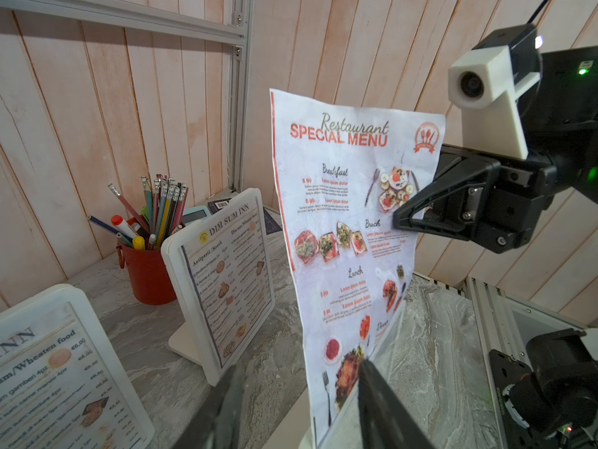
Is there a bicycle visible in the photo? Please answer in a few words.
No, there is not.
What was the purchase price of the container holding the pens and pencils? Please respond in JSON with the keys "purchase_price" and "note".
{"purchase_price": null, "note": "The purchase price cannot be determined from the photo."}
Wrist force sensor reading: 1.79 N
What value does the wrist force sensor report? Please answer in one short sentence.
The wrist force sensor reports 1.79 N.
please estimate depth for the red pencil cup at (x=150, y=279)
I need it in mm.
392 millimeters.
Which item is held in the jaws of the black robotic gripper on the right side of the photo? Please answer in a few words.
A paper restaurant menu.
